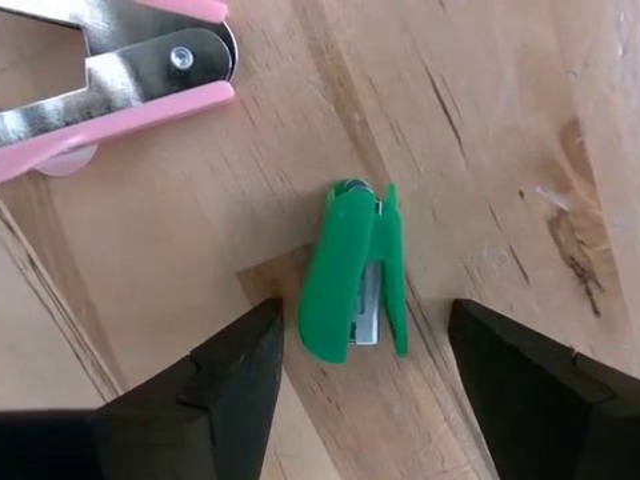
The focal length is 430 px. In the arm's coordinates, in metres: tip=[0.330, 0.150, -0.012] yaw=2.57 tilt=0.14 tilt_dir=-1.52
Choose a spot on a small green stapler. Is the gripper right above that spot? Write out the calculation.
Small green stapler: pixel (363, 278)
Going straight down, the gripper lands at: (376, 313)
Error right in the picture: about -0.003 m
Error up in the picture: about 0.015 m
Picture right, in the arm's axes = (cos(yaw), sin(yaw)) = (cos(2.57), sin(2.57)) = (-0.841, 0.541)
Picture up, in the arm's axes = (-sin(yaw), cos(yaw)) = (-0.541, -0.841)
Move = error right * picture right + error up * picture up = -0.003 * (-0.841, 0.541) + 0.015 * (-0.541, -0.841) = (-0.006, -0.014) m
Target = tip + move = (0.330, 0.150) + (-0.006, -0.014) = (0.324, 0.136) m
Length of the move = sqrt((-0.006)^2 + (-0.014)^2) = 0.015 m
Lined up (within 0.02 m)? 0.015 < 0.02, so yes
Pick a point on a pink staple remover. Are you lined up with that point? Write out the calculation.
Pink staple remover: pixel (92, 67)
Going straight down, the gripper lands at: (376, 313)
Error right in the picture: about -0.054 m
Error up in the picture: about 0.056 m
Picture right, in the arm's axes = (cos(yaw), sin(yaw)) = (cos(2.57), sin(2.57)) = (-0.841, 0.541)
Picture up, in the arm's axes = (-sin(yaw), cos(yaw)) = (-0.541, -0.841)
Move = error right * picture right + error up * picture up = -0.054 * (-0.841, 0.541) + 0.056 * (-0.541, -0.841) = (0.015, -0.076) m
Target = tip + move = (0.330, 0.150) + (0.015, -0.076) = (0.345, 0.074) m
Length of the move = sqrt(0.015^2 + (-0.076)^2) = 0.077 m
Lined up (within 0.02 m)? 0.077 >= 0.02, so no
